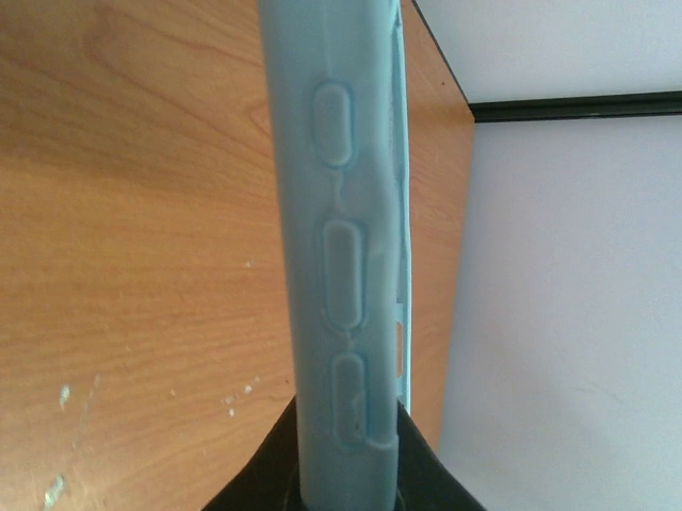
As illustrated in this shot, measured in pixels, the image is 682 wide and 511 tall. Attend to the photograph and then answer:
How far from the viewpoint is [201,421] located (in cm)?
23.0

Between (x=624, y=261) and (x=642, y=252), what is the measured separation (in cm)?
2.7

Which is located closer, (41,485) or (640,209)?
(41,485)

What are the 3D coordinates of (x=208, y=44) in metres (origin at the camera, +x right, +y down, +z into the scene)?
(-0.064, -0.106, 0.206)

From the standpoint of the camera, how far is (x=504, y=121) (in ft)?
2.533

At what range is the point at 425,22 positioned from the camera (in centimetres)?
52.3

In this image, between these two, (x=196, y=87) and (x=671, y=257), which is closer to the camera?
(x=196, y=87)

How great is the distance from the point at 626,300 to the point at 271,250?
0.664 metres

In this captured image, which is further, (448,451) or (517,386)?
(448,451)

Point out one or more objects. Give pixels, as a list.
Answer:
- phone case (341, 266)

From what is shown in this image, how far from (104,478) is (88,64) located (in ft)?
0.566

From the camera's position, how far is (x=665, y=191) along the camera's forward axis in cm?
66.0

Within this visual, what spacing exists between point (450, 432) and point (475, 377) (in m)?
0.122

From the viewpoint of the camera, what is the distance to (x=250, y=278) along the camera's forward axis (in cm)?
25.4

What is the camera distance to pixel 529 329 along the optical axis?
74.2cm

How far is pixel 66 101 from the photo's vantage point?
0.152 m

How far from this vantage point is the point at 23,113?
0.140 meters

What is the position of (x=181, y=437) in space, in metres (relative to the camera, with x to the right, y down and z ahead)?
(-0.082, 0.095, 0.218)
